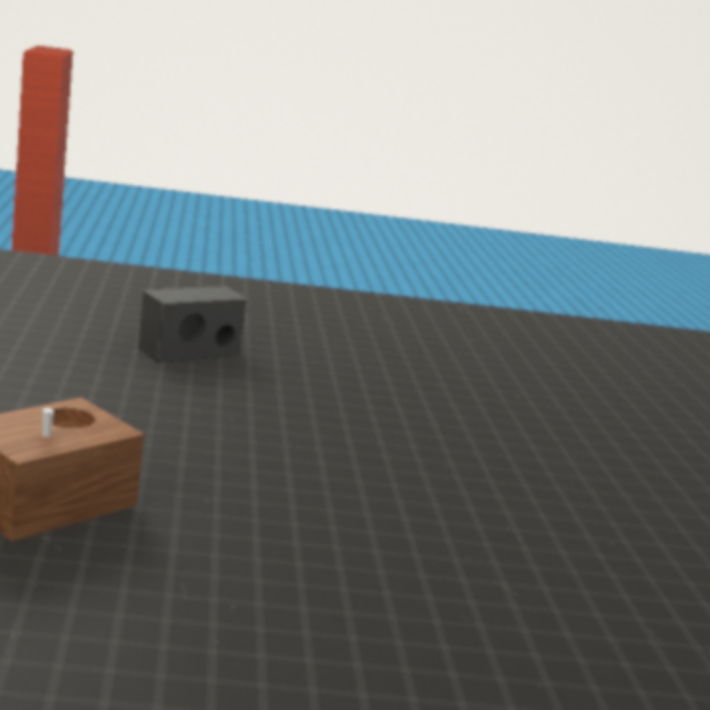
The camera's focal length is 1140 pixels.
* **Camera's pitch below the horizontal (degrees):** 18 degrees
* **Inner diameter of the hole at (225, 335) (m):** 0.017 metres
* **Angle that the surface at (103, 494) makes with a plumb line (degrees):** 0 degrees
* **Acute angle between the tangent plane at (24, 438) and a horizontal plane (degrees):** 0 degrees
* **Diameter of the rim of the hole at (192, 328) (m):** 0.022 metres
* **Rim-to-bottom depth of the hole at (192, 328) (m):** 0.010 metres
